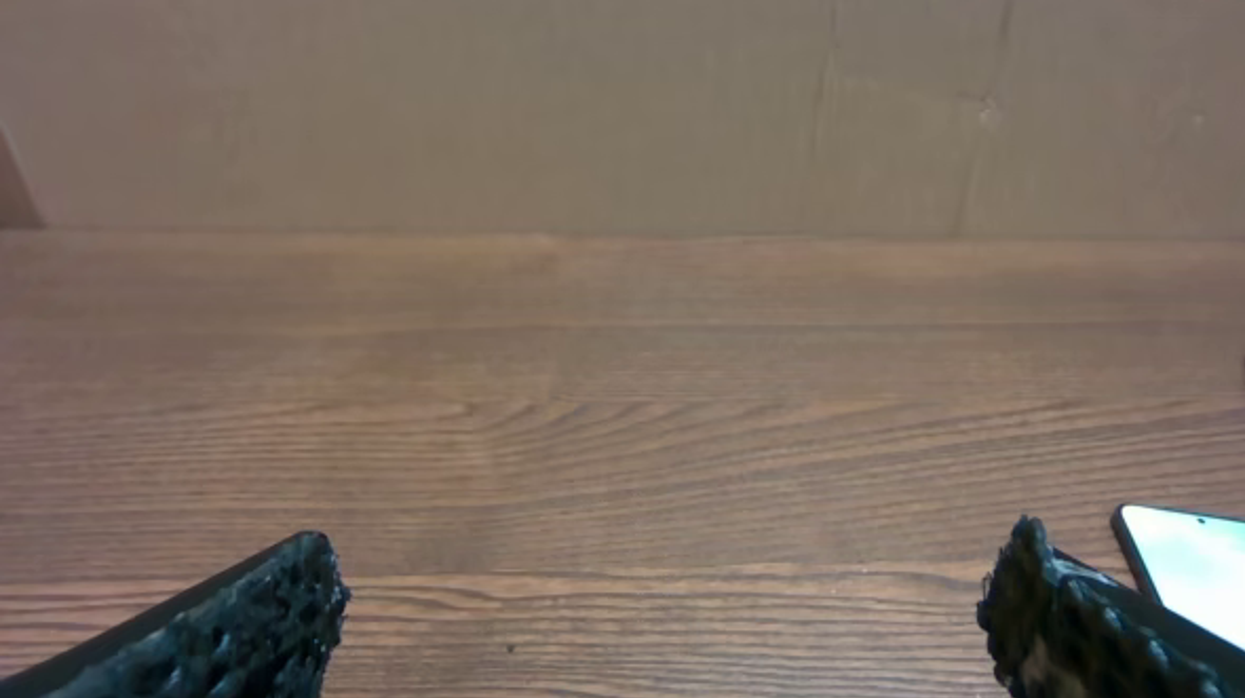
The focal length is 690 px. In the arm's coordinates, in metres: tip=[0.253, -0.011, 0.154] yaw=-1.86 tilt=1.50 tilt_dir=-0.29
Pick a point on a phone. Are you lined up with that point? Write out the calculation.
Phone: at (1220, 568)
Going straight down, the gripper lands: below the image
Gap right in the image ≈ 0.251 m
Gap up in the image ≈ 0.143 m
Image right, in the arm's axes = (cos(yaw), sin(yaw)) = (cos(-1.86), sin(-1.86)) = (-0.285, -0.958)
Image up, in the arm's axes = (-sin(yaw), cos(yaw)) = (0.958, -0.285)
Move = gap right · image right + gap up · image up = 0.251 · (-0.285, -0.958) + 0.143 · (0.958, -0.285) = (0.065, -0.281) m
Target = tip + move = (0.253, -0.011) + (0.065, -0.281) = (0.318, -0.292) m
Distance to move = √(0.065² + (-0.281)²) = 0.288 m
Lined up (within 0.02 m)? 0.288 ≥ 0.02, so no
